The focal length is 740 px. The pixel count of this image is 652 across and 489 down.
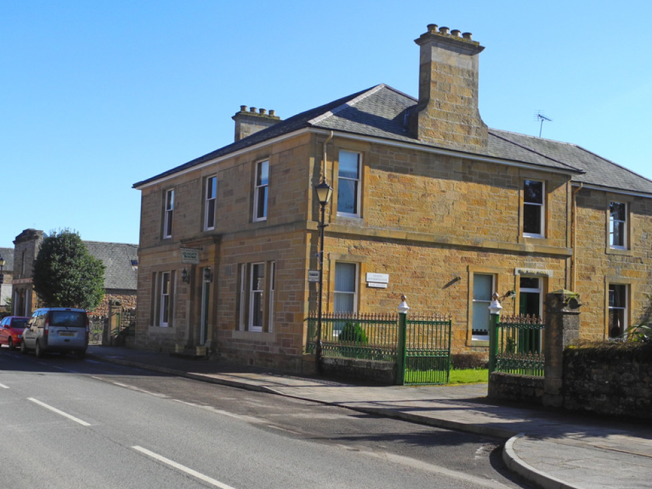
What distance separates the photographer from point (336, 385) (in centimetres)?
1764

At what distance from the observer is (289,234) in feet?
70.3

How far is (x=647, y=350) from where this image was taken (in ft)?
40.3

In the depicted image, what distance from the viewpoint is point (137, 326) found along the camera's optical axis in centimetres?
3076

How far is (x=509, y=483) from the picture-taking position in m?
7.86

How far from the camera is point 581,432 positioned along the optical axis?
36.1 feet

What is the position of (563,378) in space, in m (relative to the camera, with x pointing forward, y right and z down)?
(13.57, 4.34, 2.45)

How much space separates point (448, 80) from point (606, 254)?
9240 mm

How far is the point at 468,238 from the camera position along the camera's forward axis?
23.3 meters

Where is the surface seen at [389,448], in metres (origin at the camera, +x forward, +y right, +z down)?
(9.68, 0.83, 2.69)

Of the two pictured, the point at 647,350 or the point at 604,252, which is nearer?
the point at 647,350

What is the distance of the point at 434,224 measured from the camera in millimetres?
22736

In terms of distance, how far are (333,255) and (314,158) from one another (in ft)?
9.21

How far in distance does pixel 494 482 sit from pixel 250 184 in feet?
56.2

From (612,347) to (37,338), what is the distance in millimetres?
19901

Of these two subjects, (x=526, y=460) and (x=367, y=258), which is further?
(x=367, y=258)

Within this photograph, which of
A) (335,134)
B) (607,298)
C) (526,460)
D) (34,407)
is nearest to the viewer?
(526,460)

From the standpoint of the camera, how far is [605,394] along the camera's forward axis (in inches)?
504

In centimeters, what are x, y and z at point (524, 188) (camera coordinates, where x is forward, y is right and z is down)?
(2475, 659, -186)

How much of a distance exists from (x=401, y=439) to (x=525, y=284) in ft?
49.8

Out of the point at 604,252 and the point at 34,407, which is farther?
the point at 604,252

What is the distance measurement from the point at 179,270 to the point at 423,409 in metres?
16.6

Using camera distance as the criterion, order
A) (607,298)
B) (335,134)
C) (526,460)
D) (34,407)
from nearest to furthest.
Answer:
(526,460) < (34,407) < (335,134) < (607,298)
